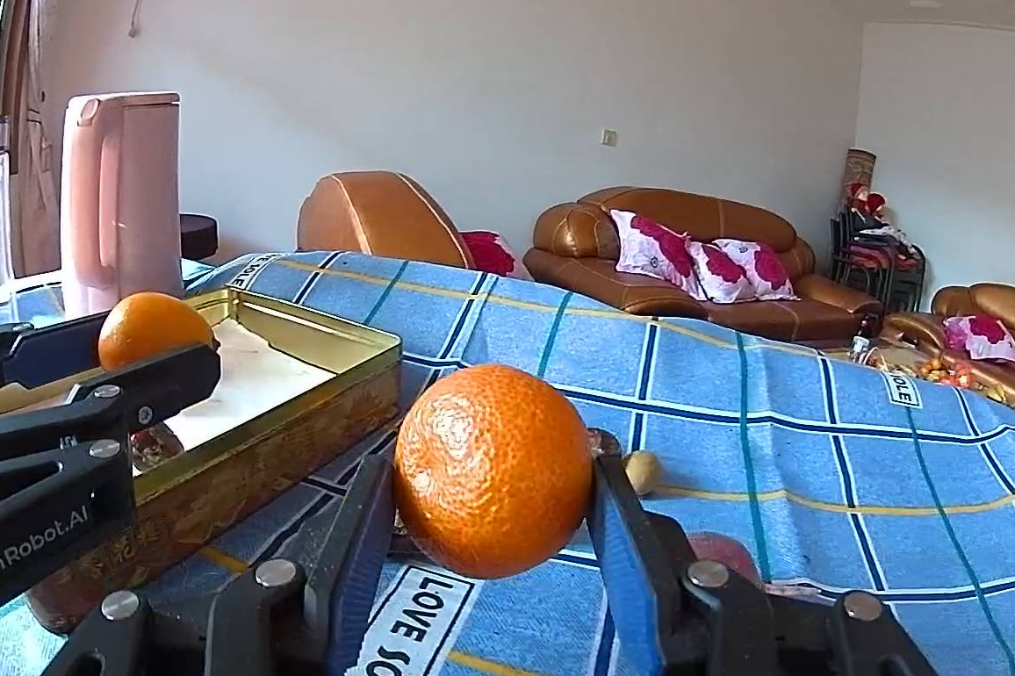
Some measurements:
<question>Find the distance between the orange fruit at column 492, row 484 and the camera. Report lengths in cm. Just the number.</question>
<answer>10.0</answer>
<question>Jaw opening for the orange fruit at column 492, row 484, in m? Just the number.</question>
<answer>0.041</answer>
